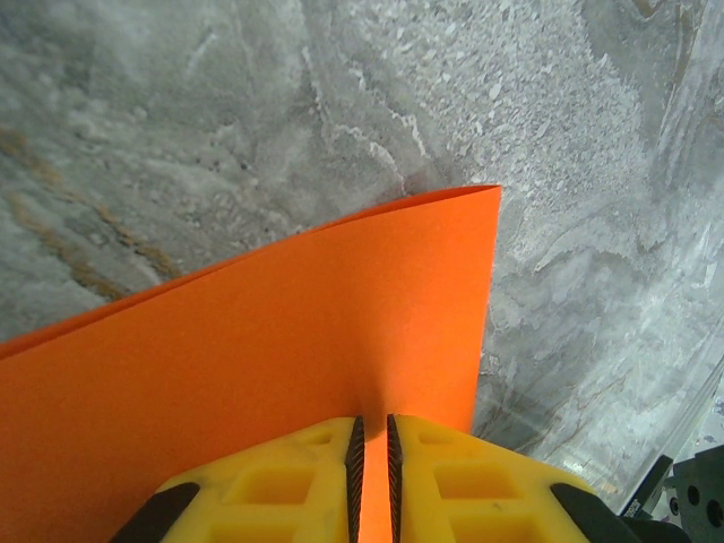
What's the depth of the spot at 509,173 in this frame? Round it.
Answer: 10 cm
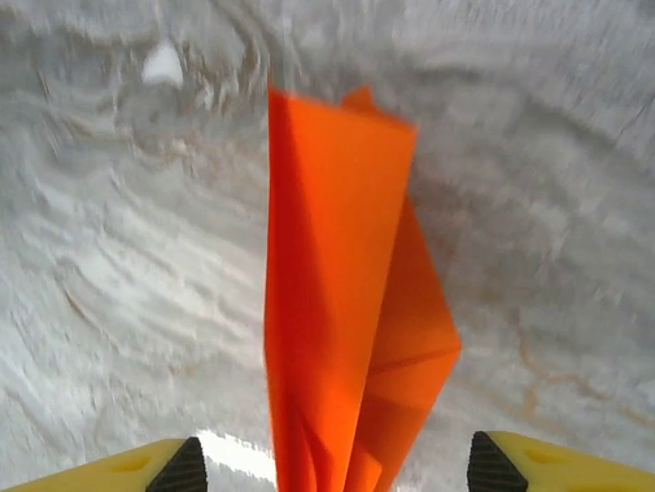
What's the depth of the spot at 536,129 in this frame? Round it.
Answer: 16 cm
